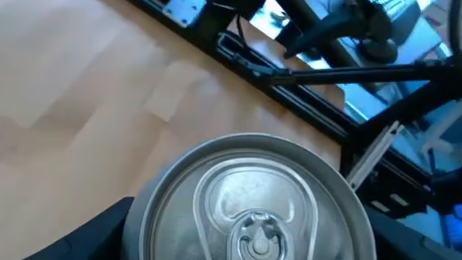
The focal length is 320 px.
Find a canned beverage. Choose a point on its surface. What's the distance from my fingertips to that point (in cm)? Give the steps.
Where the fingertips would meet: at (223, 211), depth ≈ 11.0 cm
Canned beverage: at (249, 257), depth ≈ 7.6 cm
Forward = object depth − fingertip depth = 7.6 − 11.0 = -3.4 cm
Right of the fingertips ≈ 0.3 cm
Down from the fingertips ≈ 0.5 cm
Straight-line distance = √(forward² + right² + down²) = √((-3.4)² + 0.3² + 0.5²) = 3.4 cm
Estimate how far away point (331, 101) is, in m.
0.679
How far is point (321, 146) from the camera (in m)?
0.620
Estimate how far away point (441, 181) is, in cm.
67.7
